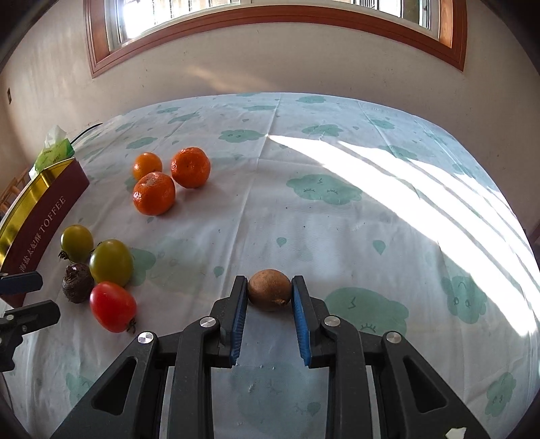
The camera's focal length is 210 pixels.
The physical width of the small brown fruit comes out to 1 in.
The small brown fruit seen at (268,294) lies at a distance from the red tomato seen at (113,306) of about 4 in.
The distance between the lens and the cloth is 7 in.
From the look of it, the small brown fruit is 4 in from the camera.
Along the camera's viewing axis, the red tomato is 4 in out.
